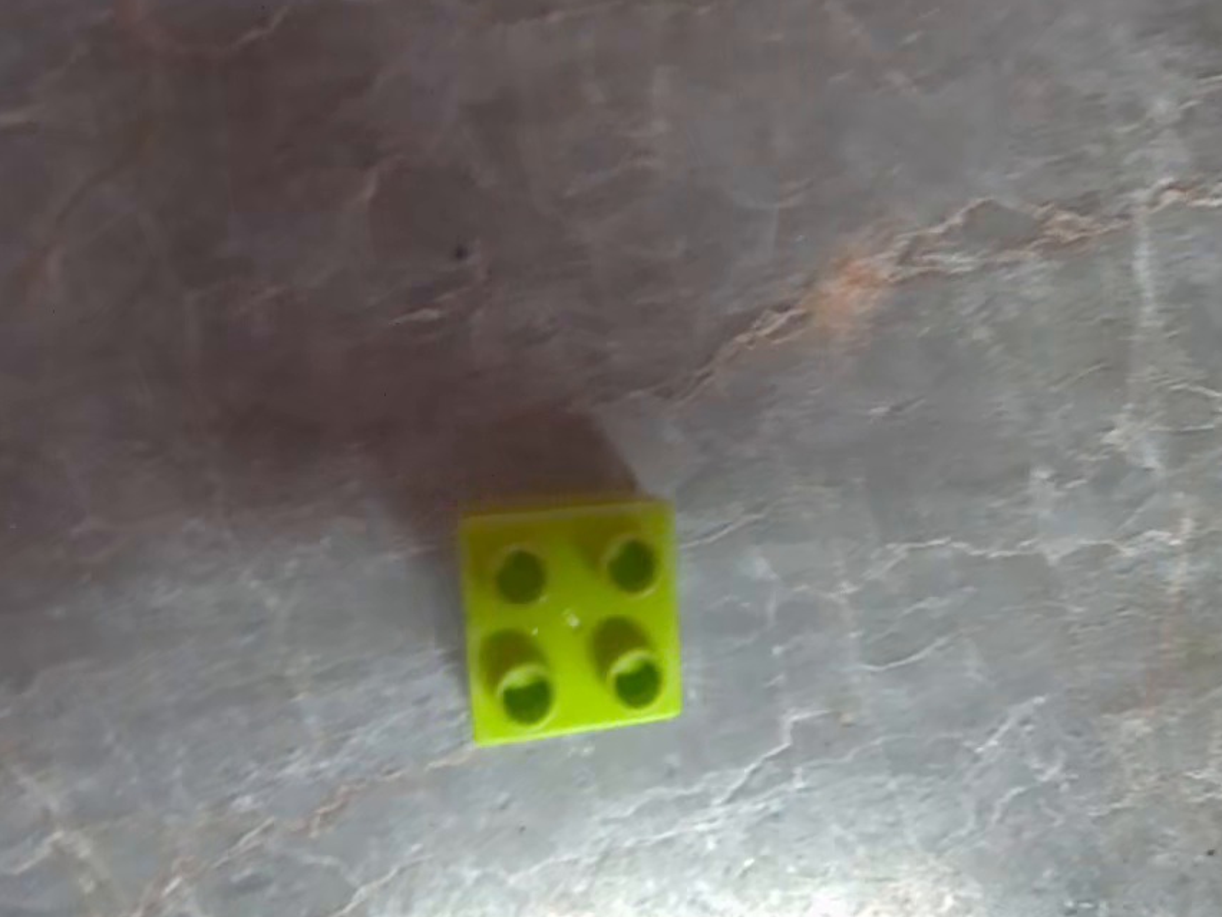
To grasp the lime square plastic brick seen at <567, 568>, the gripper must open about 3 cm.
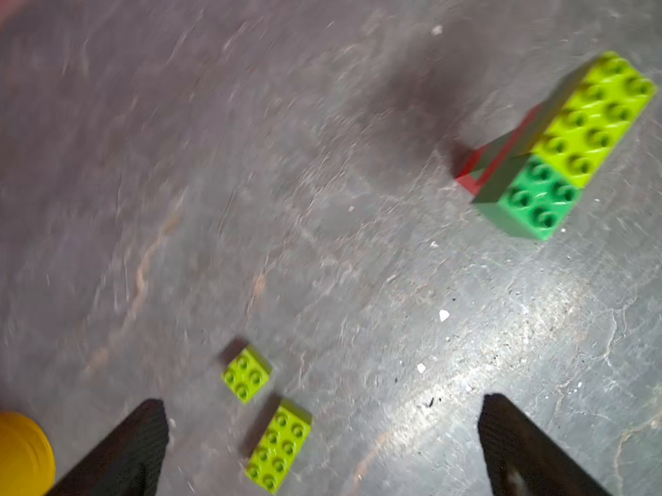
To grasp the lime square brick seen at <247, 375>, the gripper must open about 4 cm.
